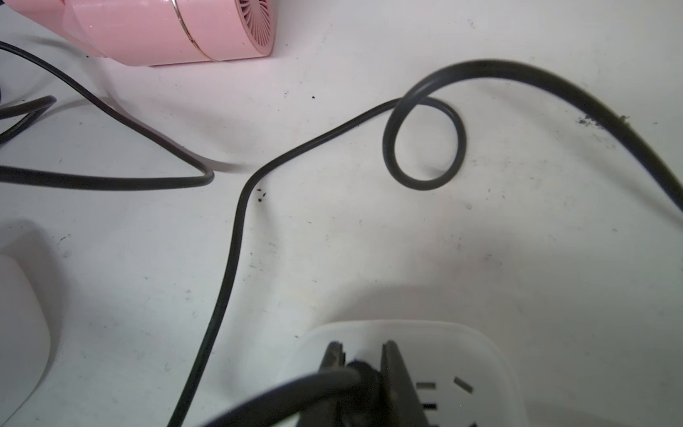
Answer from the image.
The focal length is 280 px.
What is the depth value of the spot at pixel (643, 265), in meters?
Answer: ~0.134m
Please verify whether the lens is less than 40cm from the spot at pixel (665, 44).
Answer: Yes
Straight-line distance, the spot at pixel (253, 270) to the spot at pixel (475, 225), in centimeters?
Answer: ~12.9cm
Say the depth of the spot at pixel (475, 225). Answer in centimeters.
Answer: ~15.5cm
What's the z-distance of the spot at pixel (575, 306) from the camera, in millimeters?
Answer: ~134mm
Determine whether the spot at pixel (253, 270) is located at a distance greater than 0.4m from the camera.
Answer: No
